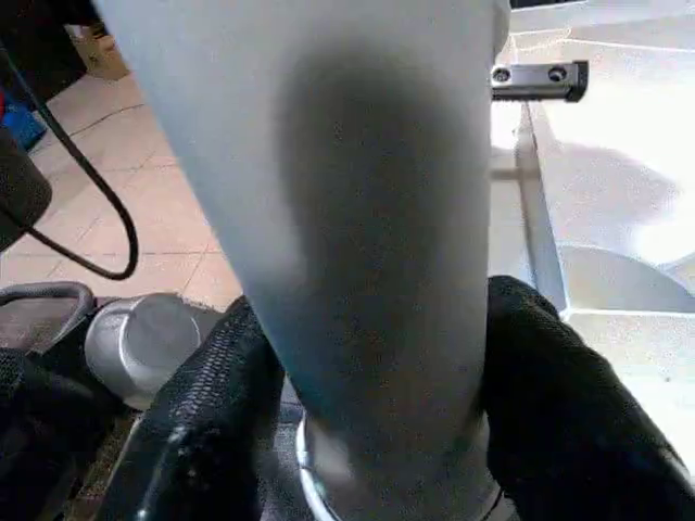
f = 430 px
Camera distance of the leg near [358, 216] in millimeters? Just the number.
53

Seen from the camera, which is farther off, the spot at [548, 365] or the spot at [327, 194]?
spot at [548, 365]

Given 71 millimetres, is the spot at [384, 159] nearer the camera than that? True or false?
True.

What is the distance between the camera and the spot at [352, 77] in millimeters? Just the number.
44

What depth would a depth sensor at the camera report for the spot at [182, 440] in millimeters? Just the number.
62

